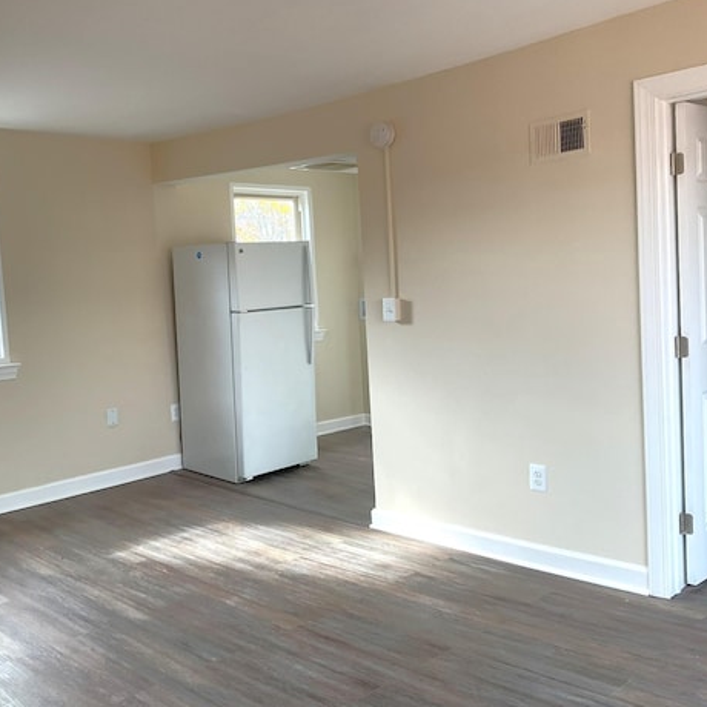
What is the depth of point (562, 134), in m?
3.35
